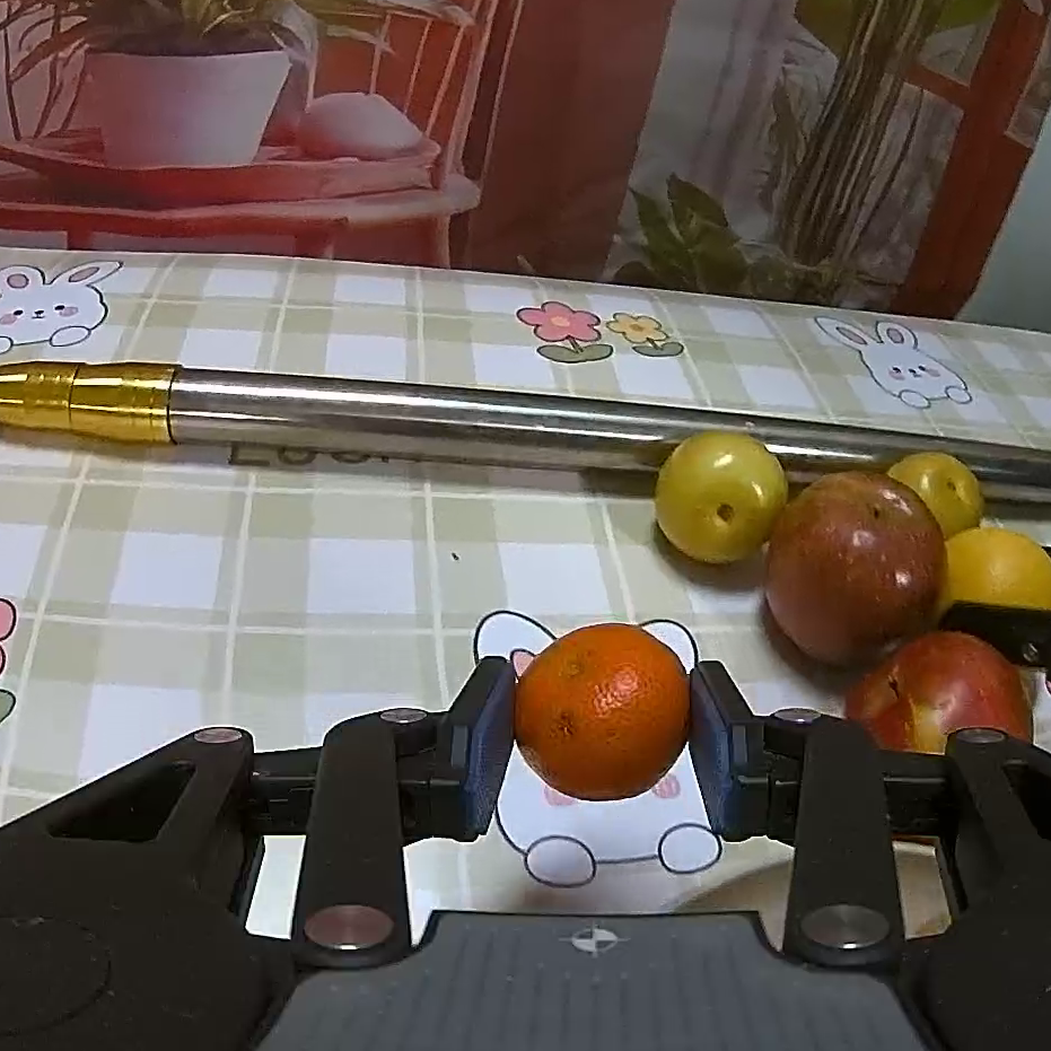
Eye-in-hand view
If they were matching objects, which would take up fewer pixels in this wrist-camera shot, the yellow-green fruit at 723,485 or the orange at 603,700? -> the yellow-green fruit
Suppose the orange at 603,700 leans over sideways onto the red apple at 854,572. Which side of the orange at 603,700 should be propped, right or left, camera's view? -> right
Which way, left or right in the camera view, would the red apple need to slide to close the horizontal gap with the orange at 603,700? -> left
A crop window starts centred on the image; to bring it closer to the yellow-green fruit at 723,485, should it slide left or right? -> right
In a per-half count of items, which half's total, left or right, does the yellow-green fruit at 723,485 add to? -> right
